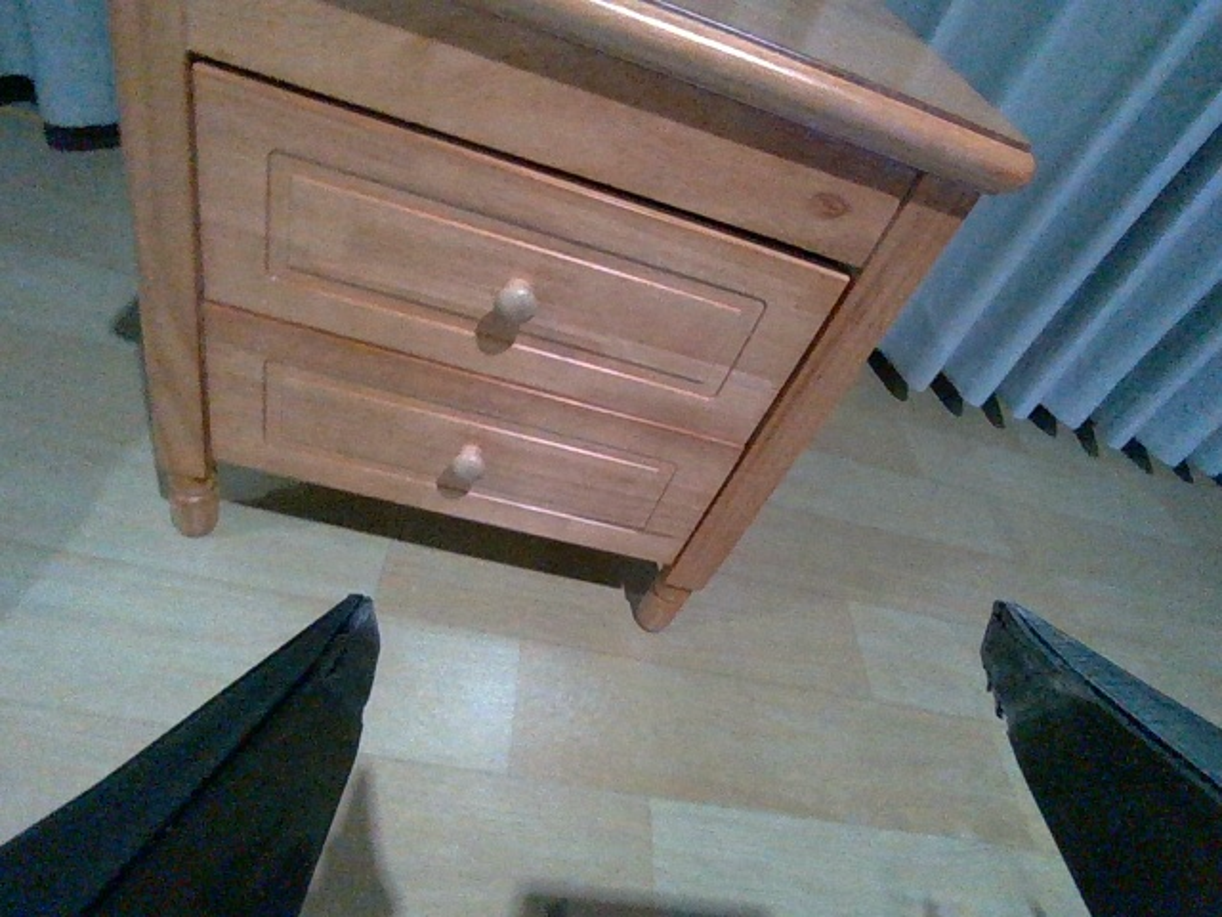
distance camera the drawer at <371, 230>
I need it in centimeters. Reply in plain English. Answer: The distance from the camera to the drawer at <371, 230> is 42.3 cm.
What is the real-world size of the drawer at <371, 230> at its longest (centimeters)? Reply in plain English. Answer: Judging from the image, the drawer at <371, 230> is about 35.7 cm long.
